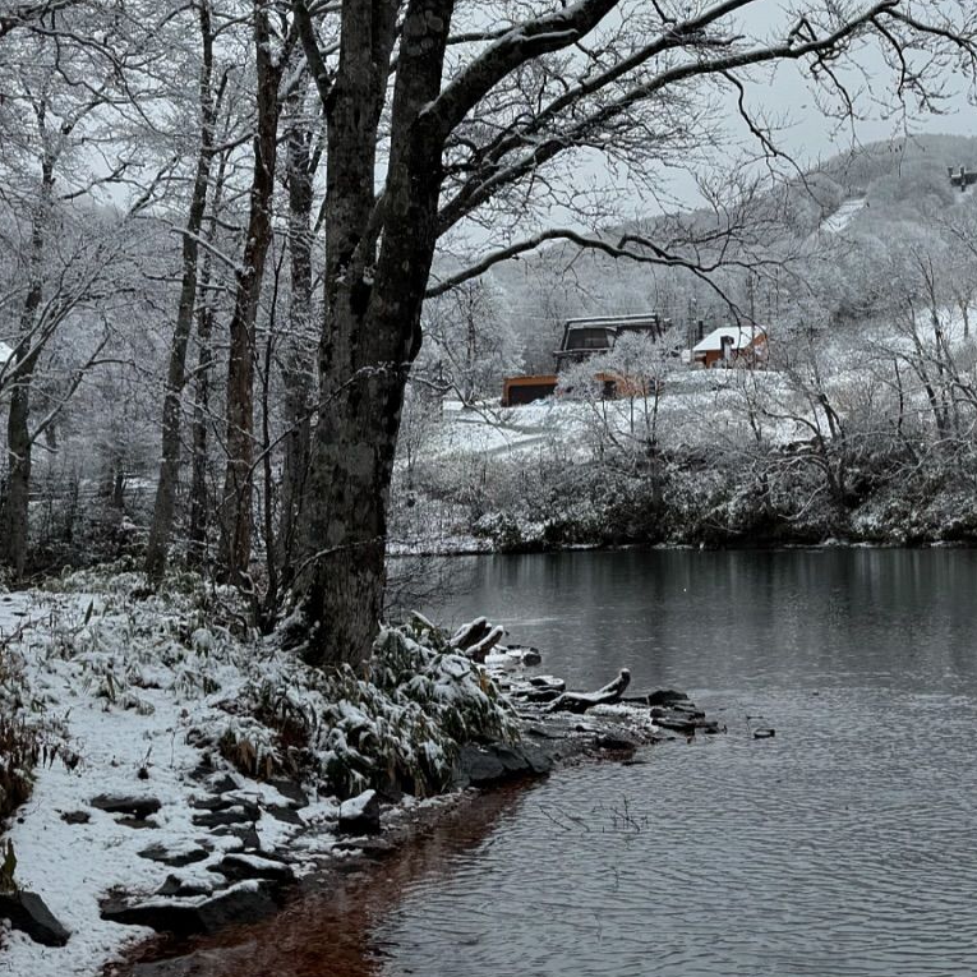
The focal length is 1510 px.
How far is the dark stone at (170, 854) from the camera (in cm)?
845.3
